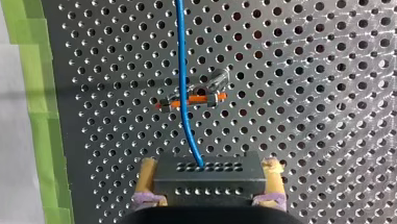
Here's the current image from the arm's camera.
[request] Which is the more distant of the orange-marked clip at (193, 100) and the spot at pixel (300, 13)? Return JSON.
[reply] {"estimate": "spot at pixel (300, 13)"}
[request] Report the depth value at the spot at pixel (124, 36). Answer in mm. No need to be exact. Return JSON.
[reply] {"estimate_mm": 336}
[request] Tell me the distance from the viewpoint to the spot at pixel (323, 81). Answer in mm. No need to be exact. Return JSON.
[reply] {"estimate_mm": 305}
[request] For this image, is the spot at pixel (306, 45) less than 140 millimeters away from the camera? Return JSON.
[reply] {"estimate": false}
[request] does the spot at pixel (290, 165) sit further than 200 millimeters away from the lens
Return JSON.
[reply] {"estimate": true}
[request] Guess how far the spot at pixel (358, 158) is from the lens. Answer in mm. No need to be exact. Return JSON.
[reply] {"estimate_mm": 312}
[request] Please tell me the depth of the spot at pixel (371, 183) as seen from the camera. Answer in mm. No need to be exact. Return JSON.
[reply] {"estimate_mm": 313}
